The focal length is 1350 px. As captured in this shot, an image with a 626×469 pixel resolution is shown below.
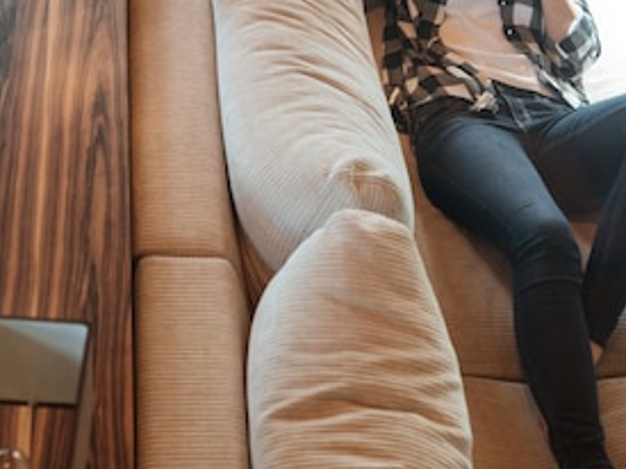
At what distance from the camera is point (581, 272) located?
2.06 meters

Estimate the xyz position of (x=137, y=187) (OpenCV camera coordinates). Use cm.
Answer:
(-25, -7, 188)

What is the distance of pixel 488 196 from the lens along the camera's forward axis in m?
2.10

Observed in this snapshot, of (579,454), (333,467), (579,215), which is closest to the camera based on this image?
(333,467)

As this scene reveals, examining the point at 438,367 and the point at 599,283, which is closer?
the point at 438,367

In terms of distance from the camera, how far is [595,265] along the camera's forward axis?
81.2 inches

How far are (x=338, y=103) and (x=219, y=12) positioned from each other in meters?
0.29

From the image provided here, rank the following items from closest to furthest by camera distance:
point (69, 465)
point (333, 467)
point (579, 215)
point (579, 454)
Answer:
1. point (69, 465)
2. point (333, 467)
3. point (579, 454)
4. point (579, 215)

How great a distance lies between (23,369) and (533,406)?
0.93 m

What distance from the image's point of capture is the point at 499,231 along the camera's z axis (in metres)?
2.08

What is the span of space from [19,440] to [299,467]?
0.38 metres

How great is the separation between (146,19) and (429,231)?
569mm

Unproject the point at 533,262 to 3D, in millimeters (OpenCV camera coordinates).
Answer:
(323, 41, 2016)

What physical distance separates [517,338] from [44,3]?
34.7 inches

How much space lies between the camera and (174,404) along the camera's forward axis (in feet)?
5.28

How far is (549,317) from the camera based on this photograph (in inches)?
77.5

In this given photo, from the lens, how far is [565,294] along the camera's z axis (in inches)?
78.3

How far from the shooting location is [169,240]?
1821 millimetres

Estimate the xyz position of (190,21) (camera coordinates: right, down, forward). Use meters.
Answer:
(-0.20, -0.35, 2.17)

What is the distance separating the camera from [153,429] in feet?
5.19

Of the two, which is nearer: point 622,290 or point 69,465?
point 69,465

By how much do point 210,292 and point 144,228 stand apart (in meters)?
0.14
